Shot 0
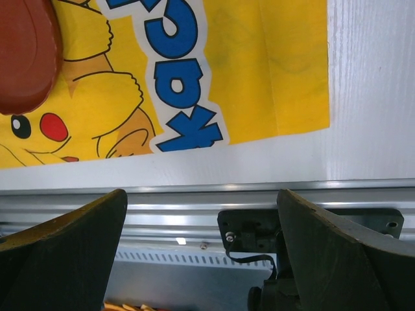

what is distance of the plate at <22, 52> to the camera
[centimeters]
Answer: Approximately 23.7 centimeters
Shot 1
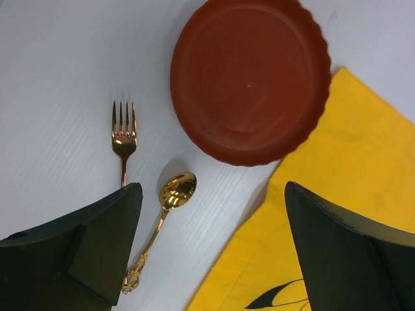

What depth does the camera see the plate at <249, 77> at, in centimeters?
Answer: Approximately 26.6 centimeters
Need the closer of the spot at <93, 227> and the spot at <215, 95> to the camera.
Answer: The spot at <93, 227>
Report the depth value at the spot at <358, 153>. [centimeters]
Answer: Approximately 32.1 centimeters
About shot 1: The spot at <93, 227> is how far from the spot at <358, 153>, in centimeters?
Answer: Approximately 32.8 centimeters
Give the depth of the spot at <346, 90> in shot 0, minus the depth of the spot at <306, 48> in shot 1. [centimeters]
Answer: -6.1 centimeters
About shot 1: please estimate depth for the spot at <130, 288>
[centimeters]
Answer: Approximately 28.9 centimeters
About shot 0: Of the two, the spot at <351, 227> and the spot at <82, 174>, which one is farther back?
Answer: The spot at <82, 174>
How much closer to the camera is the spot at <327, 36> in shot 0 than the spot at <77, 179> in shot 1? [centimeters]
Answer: 6.3 centimeters
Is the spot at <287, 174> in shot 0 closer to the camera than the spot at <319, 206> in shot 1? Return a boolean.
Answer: False
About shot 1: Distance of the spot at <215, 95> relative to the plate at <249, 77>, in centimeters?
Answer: Approximately 4.1 centimeters
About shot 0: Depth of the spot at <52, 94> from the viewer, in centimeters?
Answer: Approximately 25.9 centimeters
